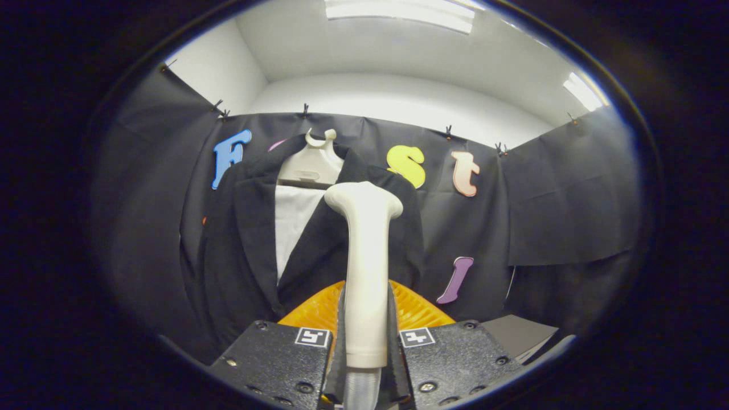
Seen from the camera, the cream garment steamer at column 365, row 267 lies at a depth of 118 millimeters.
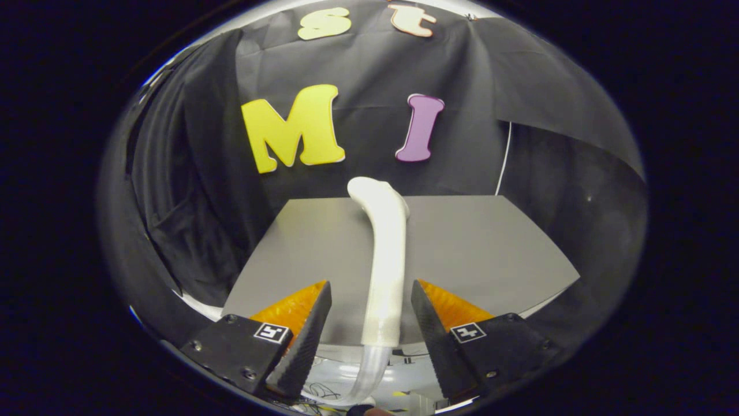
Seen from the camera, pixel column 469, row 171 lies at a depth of 693 millimeters.
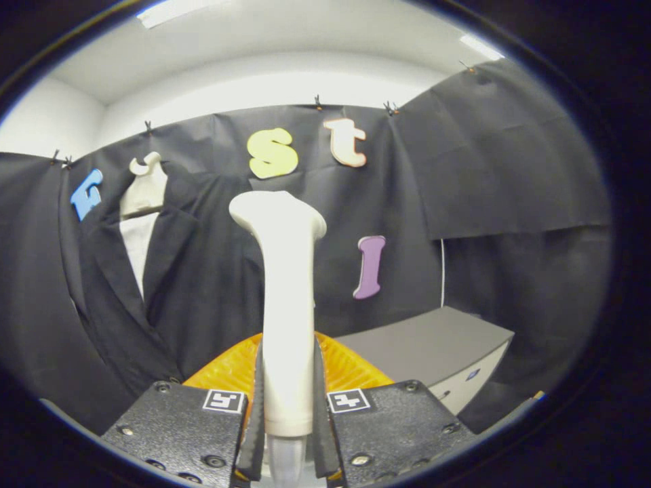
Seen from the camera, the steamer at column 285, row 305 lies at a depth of 124 millimeters.
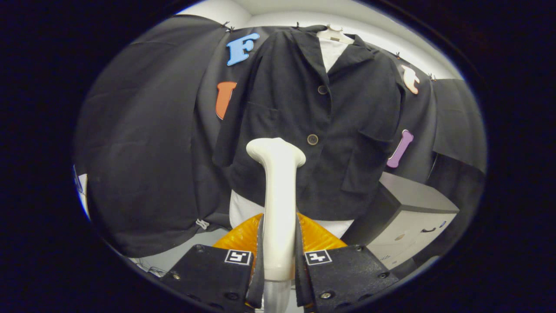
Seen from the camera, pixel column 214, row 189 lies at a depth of 1116 millimeters.
